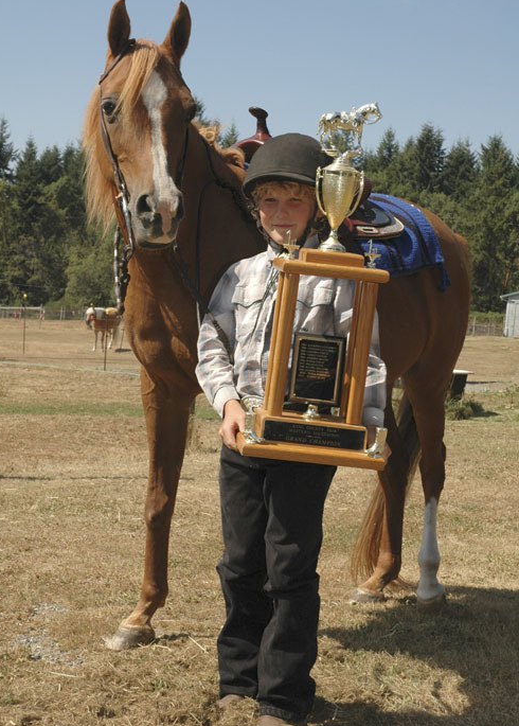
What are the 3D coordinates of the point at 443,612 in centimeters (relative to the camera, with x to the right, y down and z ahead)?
(94, 128, 436)

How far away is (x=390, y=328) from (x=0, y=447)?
5791 mm

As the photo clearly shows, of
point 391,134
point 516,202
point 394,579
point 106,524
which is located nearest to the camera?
point 394,579

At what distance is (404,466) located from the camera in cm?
483

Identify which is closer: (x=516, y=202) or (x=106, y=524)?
(x=106, y=524)

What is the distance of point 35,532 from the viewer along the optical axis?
17.7ft

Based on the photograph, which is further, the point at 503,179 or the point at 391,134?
the point at 391,134

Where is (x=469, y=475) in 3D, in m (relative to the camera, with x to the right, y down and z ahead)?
(1.95, 1.04, 7.88)

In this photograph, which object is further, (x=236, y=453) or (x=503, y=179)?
(x=503, y=179)

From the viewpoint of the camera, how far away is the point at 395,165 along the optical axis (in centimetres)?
7260

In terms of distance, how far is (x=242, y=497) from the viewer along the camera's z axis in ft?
9.47

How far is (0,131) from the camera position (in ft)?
251

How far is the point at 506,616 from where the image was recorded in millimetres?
4259

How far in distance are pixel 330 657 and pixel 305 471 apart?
1.32m

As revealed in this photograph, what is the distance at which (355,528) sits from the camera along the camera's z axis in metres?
5.97

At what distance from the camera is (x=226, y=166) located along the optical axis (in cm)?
377

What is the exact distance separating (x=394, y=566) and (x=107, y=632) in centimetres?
166

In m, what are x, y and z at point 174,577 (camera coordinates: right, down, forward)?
(-0.47, 1.18, 4.66)

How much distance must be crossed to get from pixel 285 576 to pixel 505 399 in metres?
12.5

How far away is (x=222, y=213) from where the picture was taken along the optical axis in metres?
3.64

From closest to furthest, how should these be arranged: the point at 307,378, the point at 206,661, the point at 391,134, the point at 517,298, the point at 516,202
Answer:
the point at 307,378 < the point at 206,661 < the point at 517,298 < the point at 516,202 < the point at 391,134

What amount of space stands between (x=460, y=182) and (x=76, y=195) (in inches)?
1270

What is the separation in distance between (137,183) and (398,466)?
2469 millimetres
